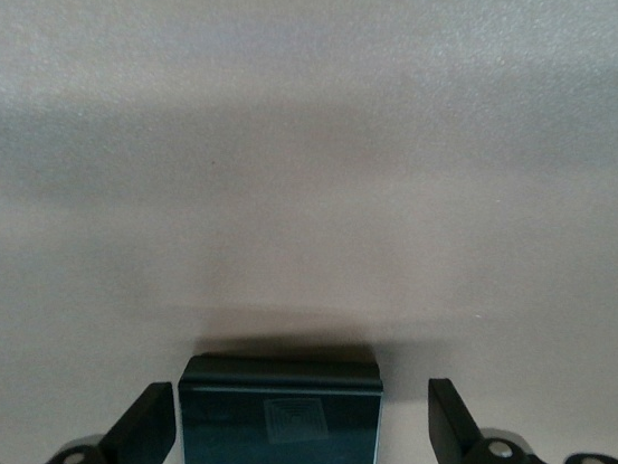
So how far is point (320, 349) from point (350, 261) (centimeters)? 3.7
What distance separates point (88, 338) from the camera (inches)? 6.4
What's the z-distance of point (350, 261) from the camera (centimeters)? 15.0
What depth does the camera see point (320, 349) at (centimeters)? 16.1
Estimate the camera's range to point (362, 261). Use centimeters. 15.0
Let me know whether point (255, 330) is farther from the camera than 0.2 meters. No.
